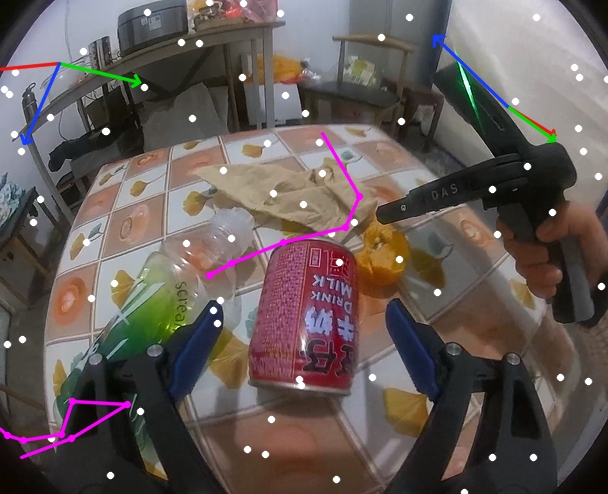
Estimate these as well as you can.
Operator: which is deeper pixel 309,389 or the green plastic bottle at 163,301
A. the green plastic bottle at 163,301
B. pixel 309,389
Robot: A
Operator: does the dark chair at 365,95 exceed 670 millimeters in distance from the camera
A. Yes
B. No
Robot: A
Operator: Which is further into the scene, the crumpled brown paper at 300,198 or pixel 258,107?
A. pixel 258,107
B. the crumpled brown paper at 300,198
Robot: A
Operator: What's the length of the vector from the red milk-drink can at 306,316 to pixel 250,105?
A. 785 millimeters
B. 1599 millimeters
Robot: B
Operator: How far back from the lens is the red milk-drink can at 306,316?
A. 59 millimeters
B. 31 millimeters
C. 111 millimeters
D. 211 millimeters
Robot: C
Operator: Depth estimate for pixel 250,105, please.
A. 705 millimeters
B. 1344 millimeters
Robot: B
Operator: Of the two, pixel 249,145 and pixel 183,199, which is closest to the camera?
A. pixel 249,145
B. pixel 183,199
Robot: B
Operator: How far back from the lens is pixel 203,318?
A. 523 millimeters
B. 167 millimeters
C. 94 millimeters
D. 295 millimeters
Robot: C
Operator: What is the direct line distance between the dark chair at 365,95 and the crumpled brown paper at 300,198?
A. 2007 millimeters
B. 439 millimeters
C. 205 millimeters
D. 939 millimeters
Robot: D
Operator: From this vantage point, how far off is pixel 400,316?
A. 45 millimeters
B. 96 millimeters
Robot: B
